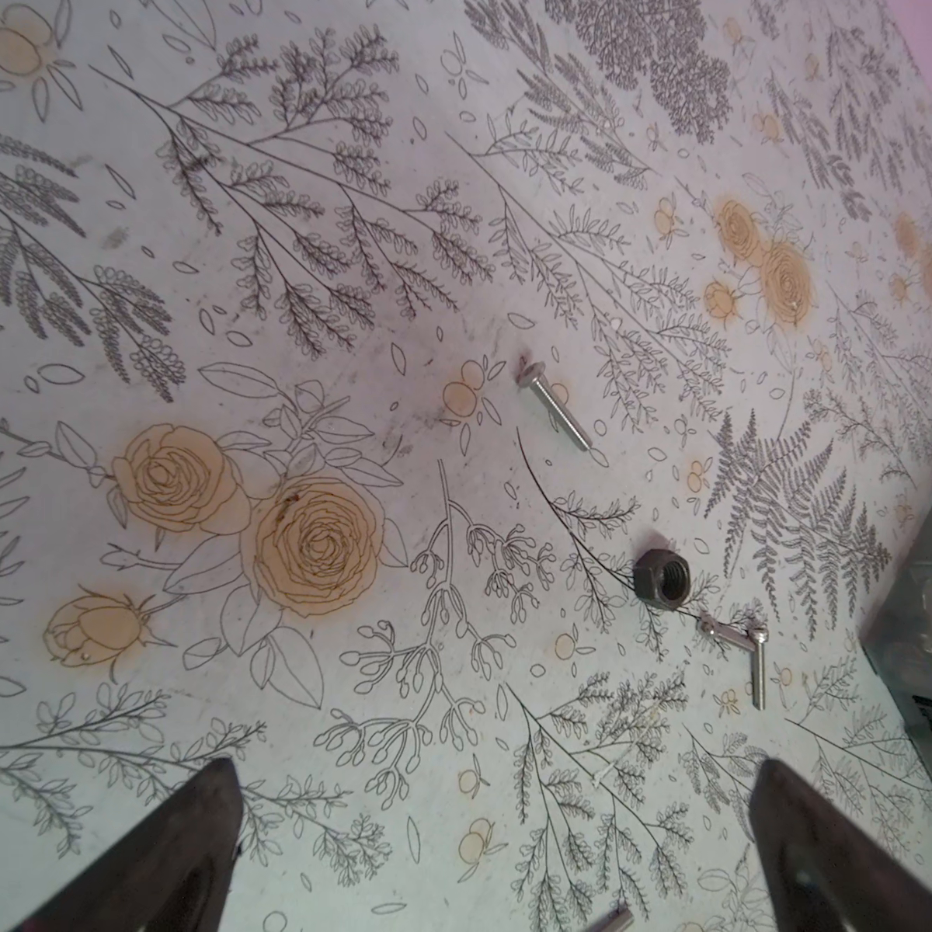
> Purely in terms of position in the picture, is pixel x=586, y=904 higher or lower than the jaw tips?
lower
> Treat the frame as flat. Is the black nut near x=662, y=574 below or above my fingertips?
above
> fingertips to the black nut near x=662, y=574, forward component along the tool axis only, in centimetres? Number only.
11.5
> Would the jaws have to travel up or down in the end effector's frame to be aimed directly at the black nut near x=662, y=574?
down
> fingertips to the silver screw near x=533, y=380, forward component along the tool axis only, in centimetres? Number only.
12.1
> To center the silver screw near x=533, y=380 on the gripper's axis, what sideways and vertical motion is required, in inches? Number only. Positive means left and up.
[-0.4, 1.3]
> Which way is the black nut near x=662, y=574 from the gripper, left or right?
right
